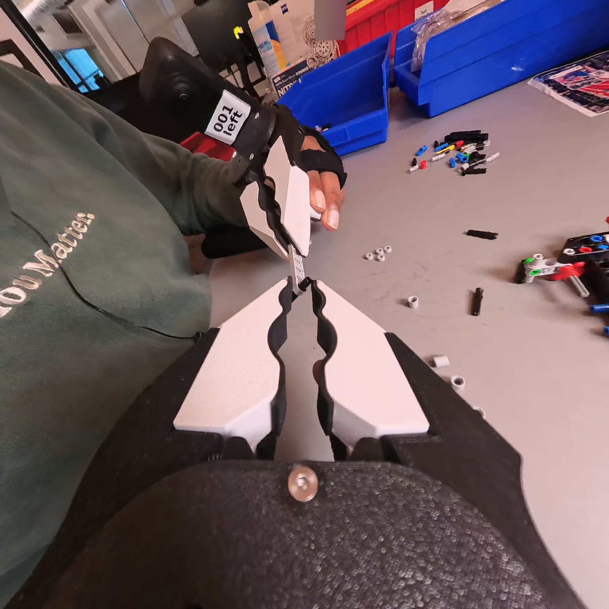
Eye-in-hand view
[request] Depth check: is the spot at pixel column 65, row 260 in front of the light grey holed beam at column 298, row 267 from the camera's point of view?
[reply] no
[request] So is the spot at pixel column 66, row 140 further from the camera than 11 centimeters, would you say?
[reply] yes
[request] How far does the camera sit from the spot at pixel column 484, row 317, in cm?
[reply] Approximately 18.5 centimeters.
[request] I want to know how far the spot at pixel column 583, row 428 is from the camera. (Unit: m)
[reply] 0.130 meters or so.
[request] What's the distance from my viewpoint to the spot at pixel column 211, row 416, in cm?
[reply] Roughly 6.5 centimeters.
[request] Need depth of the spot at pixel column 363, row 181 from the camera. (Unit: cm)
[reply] About 38.3 centimeters.
